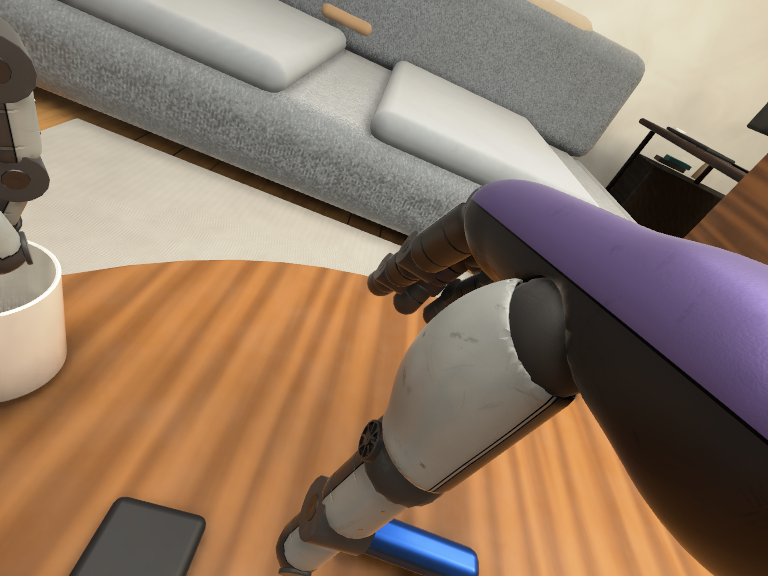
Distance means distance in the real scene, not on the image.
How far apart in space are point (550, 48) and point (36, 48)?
240.8 cm

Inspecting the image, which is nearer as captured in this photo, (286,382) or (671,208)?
(286,382)

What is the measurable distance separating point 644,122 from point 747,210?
1.820m

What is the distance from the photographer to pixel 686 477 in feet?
0.260

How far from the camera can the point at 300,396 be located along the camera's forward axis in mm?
411

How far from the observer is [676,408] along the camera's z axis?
0.080 metres

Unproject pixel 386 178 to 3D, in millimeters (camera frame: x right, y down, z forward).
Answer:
(9, -387, 1429)

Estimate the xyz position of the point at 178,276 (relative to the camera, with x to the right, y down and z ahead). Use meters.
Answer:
(-0.238, -0.013, 0.469)

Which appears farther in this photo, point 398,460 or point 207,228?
point 207,228

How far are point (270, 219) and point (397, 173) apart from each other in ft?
1.555

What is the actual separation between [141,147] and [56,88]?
297 millimetres

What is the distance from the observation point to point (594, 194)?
207.0cm

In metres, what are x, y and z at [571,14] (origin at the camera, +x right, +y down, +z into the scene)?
(1.065, -1.554, 2.296)

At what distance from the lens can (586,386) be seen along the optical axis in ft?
0.344

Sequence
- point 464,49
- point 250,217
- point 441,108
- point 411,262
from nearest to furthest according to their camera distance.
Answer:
1. point 411,262
2. point 250,217
3. point 441,108
4. point 464,49

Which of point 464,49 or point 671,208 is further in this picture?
point 671,208

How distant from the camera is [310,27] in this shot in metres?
2.039

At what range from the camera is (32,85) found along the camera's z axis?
17.2cm

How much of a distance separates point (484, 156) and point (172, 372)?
4.347 feet

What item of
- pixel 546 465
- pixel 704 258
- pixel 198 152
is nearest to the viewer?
pixel 704 258

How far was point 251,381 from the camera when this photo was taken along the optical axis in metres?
0.402

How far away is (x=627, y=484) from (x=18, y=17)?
191.2 centimetres

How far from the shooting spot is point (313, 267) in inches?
22.82
